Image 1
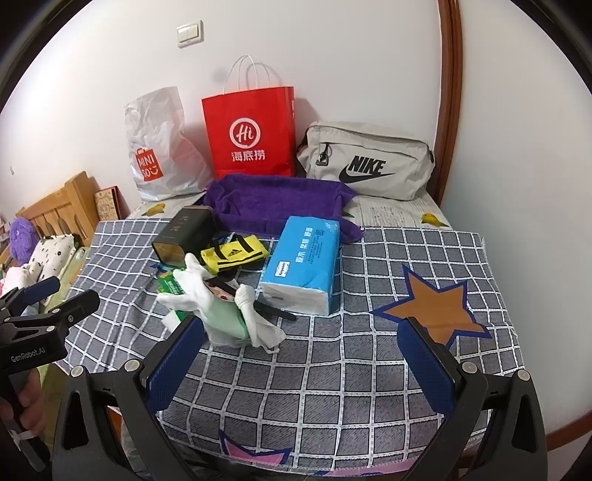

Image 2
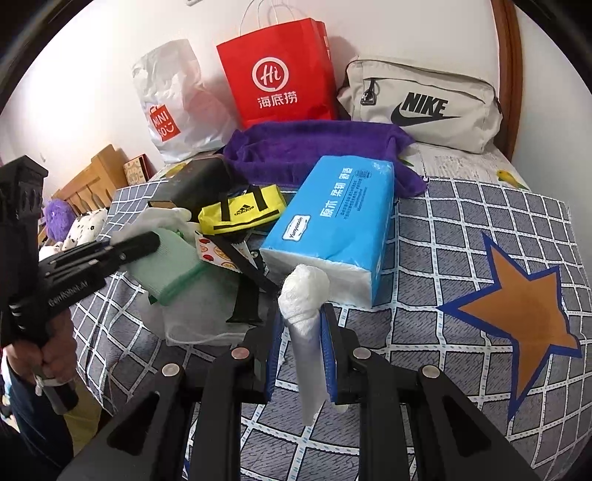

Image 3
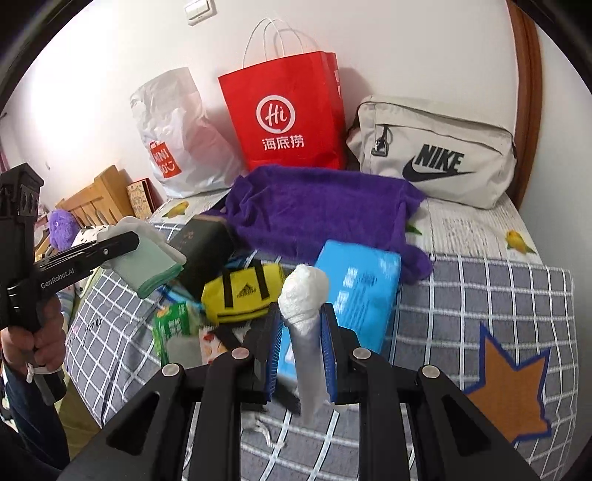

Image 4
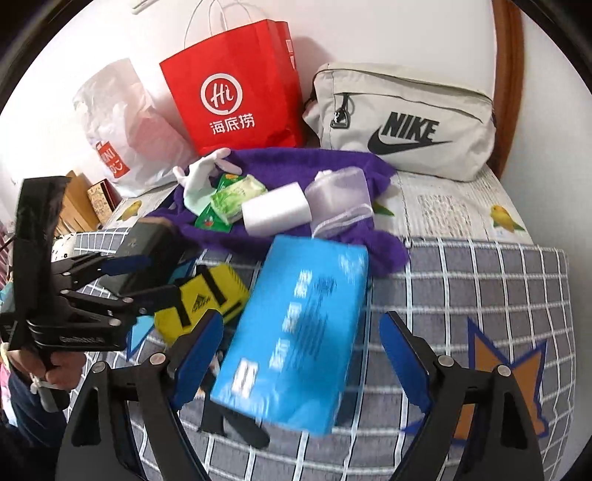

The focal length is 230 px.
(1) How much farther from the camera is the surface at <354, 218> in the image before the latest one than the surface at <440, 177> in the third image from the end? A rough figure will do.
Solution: 9 centimetres.
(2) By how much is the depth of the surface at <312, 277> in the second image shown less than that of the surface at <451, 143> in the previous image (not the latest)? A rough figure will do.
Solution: 19 centimetres.
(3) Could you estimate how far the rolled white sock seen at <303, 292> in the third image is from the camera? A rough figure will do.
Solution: 11 centimetres.
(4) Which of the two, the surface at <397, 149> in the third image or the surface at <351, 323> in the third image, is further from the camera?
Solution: The surface at <397, 149> in the third image.
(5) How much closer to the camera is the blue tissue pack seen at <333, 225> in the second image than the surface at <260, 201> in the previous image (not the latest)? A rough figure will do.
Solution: 26 centimetres.
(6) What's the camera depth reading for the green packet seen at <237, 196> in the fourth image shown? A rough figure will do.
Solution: 30 centimetres.
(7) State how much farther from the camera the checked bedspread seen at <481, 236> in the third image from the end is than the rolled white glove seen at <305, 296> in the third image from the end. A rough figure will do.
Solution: 9 centimetres.
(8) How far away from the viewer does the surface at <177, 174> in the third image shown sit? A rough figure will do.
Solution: 47 centimetres.
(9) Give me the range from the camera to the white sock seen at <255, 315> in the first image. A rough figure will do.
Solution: 28 centimetres.
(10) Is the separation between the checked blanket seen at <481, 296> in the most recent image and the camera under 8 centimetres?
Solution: No.
